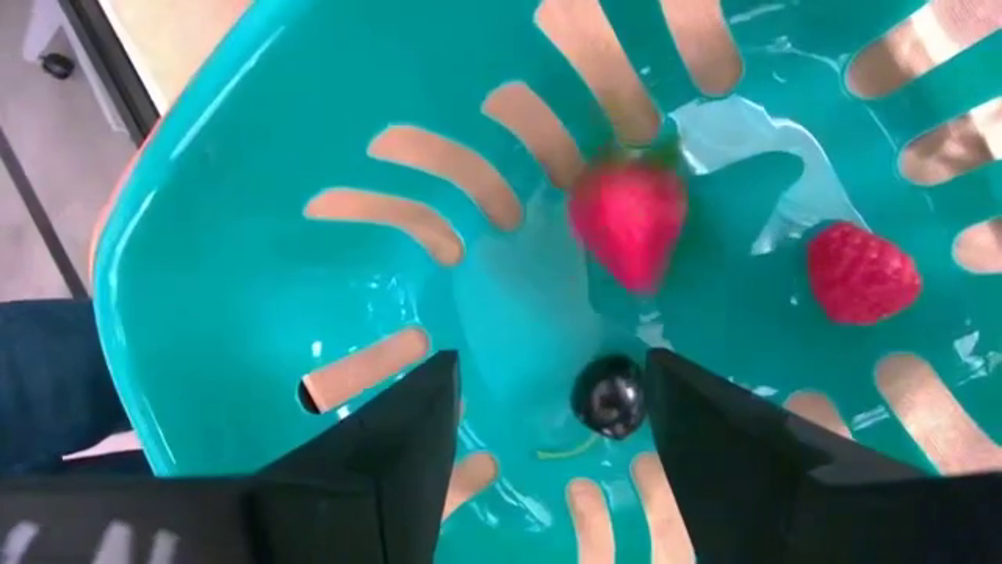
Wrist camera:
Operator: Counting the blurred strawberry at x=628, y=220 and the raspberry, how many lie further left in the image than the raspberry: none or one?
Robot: one
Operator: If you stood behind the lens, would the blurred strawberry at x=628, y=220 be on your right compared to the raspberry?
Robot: no
